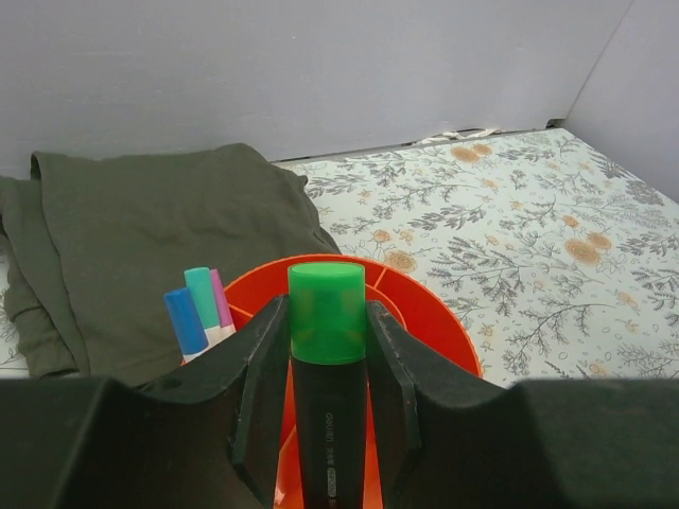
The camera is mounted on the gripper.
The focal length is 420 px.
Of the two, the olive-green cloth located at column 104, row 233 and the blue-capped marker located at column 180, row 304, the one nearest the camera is the blue-capped marker.
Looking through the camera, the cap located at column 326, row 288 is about 12.5 cm away.
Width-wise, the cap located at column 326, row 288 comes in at 2.3 cm.
